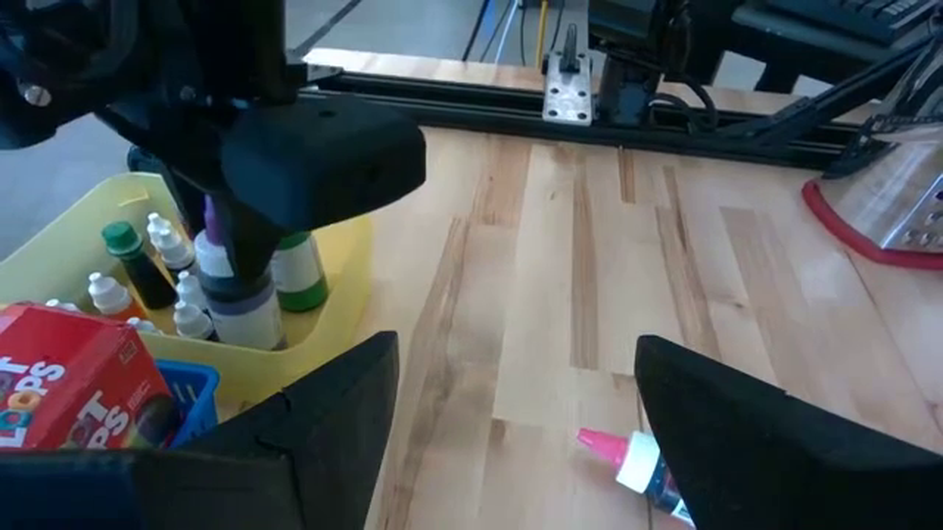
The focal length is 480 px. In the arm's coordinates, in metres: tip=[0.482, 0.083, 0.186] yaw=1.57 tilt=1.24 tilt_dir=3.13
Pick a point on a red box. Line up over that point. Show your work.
Red box: pixel (81, 376)
Going straight down, the gripper lands: below the picture
Gap right in the picture ≈ -0.134 m
Gap up in the picture ≈ 0.022 m
Picture right, in the arm's axes = (cos(yaw), sin(yaw)) = (cos(1.57), sin(1.57)) = (0.001, 1.000)
Picture up, in the arm's axes = (-sin(yaw), cos(yaw)) = (-1.000, 0.001)
Move = gap right * picture right + gap up * picture up = -0.134 * (0.001, 1.000) + 0.022 * (-1.000, 0.001) = (-0.022, -0.134) m
New position = tip + move = (0.482, 0.083) + (-0.022, -0.134) = (0.460, -0.051) m
Length of the move = sqrt((-0.022)^2 + (-0.134)^2) = 0.136 m
Lined up before the move (within 0.02 m)? 0.136 >= 0.02, so no
